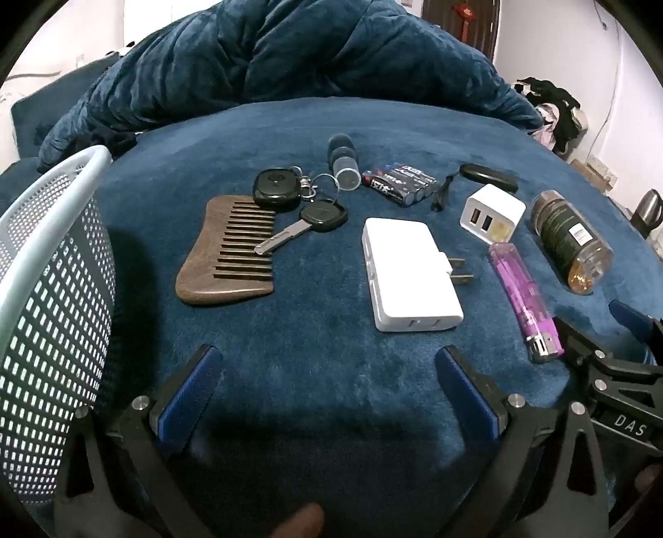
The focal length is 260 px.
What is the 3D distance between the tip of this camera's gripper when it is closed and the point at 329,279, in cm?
3.3

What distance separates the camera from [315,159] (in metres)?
0.238

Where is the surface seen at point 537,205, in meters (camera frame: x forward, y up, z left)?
(0.154, 0.059, -0.173)

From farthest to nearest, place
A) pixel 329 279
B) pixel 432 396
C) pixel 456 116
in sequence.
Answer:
1. pixel 456 116
2. pixel 329 279
3. pixel 432 396

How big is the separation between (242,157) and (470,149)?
1.017 feet

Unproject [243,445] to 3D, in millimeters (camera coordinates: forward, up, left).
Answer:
(76, -63, 33)

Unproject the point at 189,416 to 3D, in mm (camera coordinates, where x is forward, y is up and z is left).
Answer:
(67, -47, 47)

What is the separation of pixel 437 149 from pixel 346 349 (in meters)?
0.292

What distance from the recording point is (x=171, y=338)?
104mm

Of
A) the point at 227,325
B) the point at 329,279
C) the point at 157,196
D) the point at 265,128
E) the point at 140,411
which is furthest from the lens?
the point at 265,128

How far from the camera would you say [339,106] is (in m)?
0.436

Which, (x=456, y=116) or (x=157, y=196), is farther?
(x=456, y=116)

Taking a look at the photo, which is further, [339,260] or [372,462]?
[339,260]

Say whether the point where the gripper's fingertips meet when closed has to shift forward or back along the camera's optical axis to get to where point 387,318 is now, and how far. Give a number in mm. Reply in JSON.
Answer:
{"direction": "back", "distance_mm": 28}

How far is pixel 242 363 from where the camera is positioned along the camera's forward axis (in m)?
0.099

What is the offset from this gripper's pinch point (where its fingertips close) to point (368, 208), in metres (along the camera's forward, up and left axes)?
(0.048, 0.084, -0.028)

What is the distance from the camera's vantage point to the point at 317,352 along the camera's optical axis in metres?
0.104

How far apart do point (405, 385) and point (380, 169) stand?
0.595 feet

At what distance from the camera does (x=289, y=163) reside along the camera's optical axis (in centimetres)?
23.2

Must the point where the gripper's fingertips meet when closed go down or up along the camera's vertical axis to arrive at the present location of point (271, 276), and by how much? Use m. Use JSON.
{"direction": "up", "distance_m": 0.034}

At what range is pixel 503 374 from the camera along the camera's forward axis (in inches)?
3.60

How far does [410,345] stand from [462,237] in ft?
0.311

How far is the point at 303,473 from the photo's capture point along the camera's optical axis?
0.231ft

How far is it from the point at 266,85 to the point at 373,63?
26.4 cm

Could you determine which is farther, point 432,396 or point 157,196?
point 157,196

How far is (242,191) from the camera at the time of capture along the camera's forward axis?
0.638ft

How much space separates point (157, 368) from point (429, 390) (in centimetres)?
12.1
